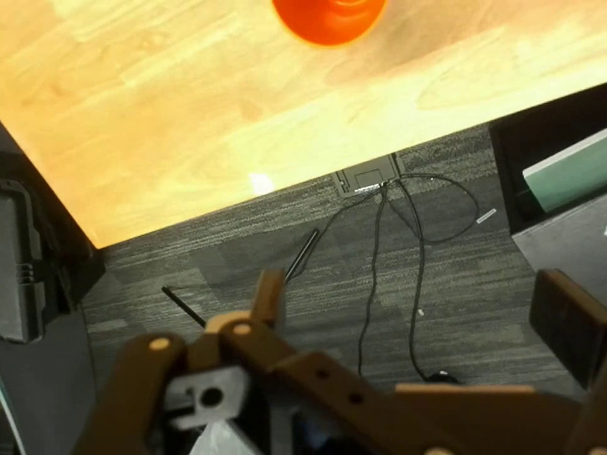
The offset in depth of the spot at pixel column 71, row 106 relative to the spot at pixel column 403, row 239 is -82.0 cm.
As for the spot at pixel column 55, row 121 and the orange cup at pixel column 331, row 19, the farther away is the spot at pixel column 55, row 121.
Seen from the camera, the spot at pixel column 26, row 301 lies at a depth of 128.0 cm.
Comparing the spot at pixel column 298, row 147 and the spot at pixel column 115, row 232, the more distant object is the spot at pixel column 115, row 232.
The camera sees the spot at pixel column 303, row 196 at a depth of 131.3 cm.
